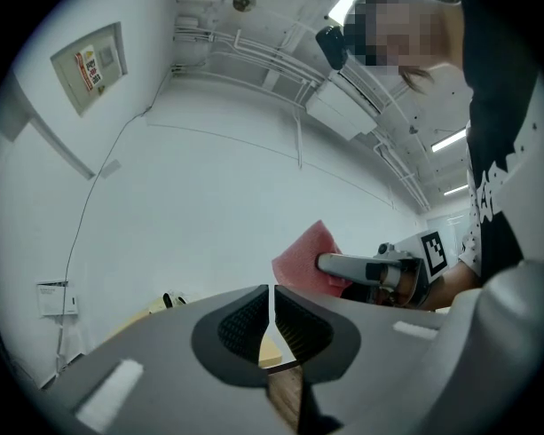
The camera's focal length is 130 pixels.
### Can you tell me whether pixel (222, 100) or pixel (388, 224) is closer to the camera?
Pixel (222, 100) is closest.

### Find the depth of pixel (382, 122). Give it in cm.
It's about 168 cm away.

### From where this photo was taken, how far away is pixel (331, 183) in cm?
Looks like 153 cm.

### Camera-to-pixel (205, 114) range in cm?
Close to 111 cm.

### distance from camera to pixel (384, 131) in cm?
The depth is 167 cm.

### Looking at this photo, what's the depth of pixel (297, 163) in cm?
I'd estimate 139 cm.

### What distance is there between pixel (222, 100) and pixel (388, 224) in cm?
Looks like 315 cm.

